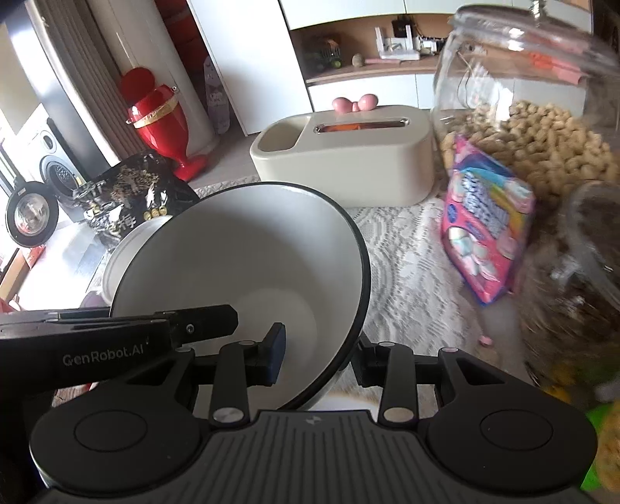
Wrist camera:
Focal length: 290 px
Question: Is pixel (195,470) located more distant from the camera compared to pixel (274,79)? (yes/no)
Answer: no

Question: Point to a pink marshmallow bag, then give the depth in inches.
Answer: (484,232), 9.9 inches

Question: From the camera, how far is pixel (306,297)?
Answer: 5.9 inches

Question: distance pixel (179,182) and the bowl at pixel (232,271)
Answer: 13.3 inches

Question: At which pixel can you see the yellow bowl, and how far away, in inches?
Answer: yellow bowl not visible

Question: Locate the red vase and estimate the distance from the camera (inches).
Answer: (154,120), 43.8 inches

